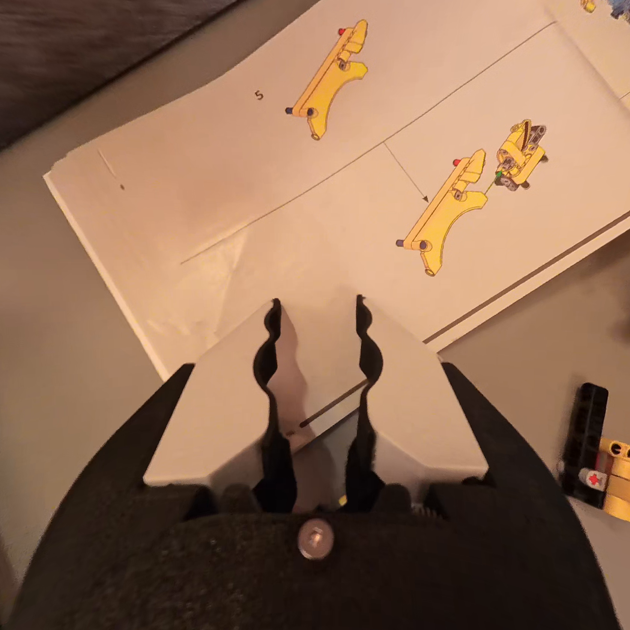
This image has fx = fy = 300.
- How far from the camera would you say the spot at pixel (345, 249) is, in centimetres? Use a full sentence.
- In this image, the depth of the spot at pixel (345, 249) is roughly 16 centimetres.
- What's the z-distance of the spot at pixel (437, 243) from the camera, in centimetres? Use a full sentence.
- The distance from the camera to the spot at pixel (437, 243) is 16 centimetres.
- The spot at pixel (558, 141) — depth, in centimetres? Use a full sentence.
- The picture puts the spot at pixel (558, 141) at a depth of 16 centimetres.
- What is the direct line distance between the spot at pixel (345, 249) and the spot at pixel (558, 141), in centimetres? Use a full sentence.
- In the real scene, the spot at pixel (345, 249) and the spot at pixel (558, 141) are separated by 13 centimetres, point to point.
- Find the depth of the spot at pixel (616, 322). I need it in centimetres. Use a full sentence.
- The distance between the lens and the spot at pixel (616, 322) is 16 centimetres.
